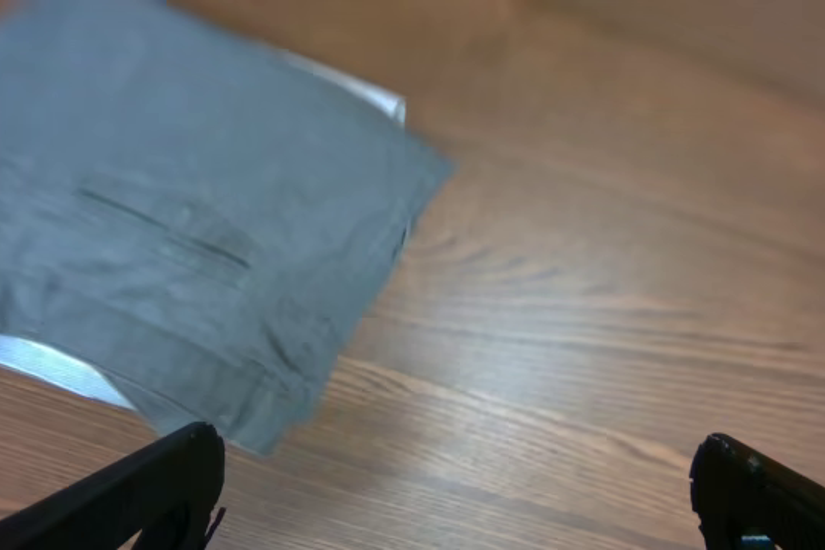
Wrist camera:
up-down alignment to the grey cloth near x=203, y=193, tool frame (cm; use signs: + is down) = 2.7
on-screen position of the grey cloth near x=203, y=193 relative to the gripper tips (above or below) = above
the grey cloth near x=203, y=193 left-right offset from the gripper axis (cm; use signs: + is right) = -18.0
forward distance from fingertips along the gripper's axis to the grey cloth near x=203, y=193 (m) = 0.264
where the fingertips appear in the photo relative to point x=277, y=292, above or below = below
